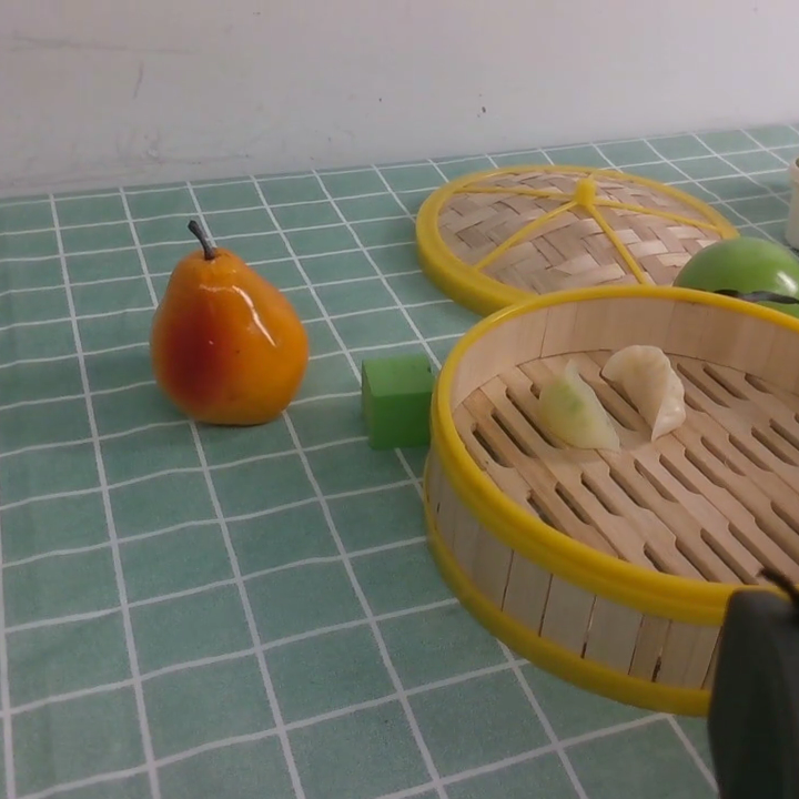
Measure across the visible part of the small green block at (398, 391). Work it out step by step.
Real size ≈ 4.6 cm
Edge pixels: (397, 356), (400, 446)
Size in pixels = sqrt((400 - 397)^2 + (446 - 356)^2) = 90 px
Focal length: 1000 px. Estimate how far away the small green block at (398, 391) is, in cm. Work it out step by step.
Depth = focal length * real size / size in pixels = 1000 * 4.6 / 90 = 51.1 cm
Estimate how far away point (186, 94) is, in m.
0.72
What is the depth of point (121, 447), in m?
0.50
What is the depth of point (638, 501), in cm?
44.2
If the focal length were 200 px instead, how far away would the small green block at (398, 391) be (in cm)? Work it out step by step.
Depth = focal length * real size / size in pixels = 200 * 4.6 / 90 = 10.2 cm
